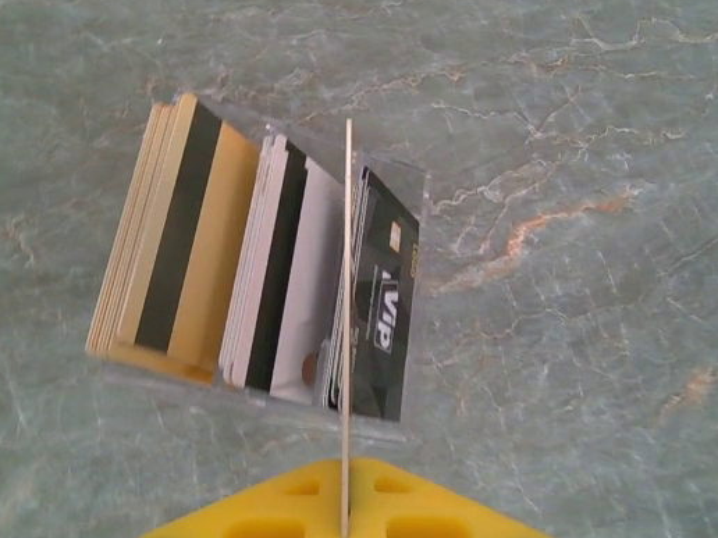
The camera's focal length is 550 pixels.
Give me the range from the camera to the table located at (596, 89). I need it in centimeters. ~32 centimeters
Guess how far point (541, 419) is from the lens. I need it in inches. ~10 inches
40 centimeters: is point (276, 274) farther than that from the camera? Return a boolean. false
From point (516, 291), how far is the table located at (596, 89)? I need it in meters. ~0.14 meters
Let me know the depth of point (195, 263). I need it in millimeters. ~180 millimeters
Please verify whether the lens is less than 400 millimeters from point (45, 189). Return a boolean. true
